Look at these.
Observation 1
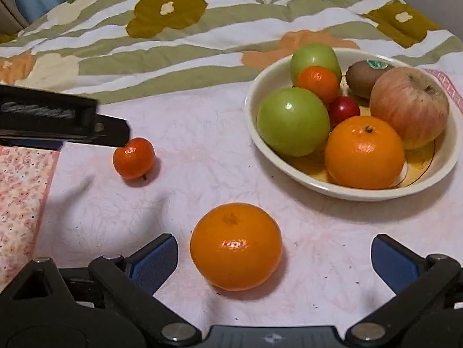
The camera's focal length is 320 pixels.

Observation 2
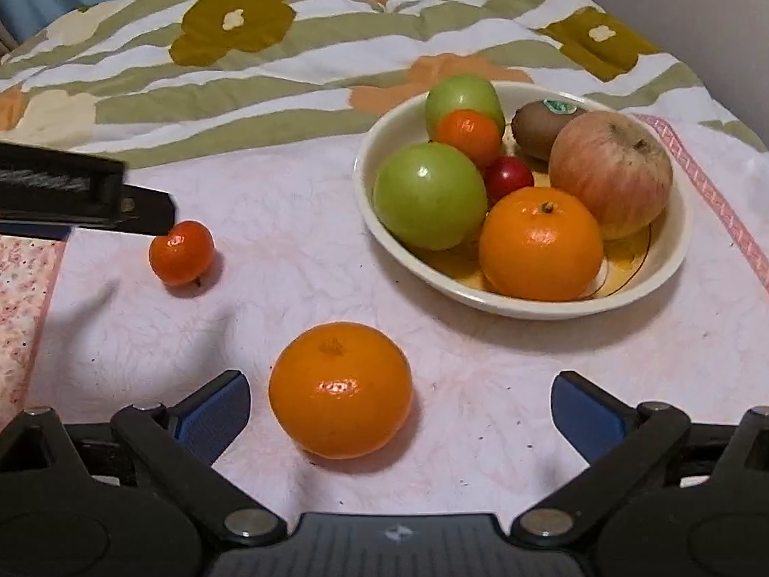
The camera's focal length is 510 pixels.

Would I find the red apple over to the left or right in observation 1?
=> Right.
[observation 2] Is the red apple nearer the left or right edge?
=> Right.
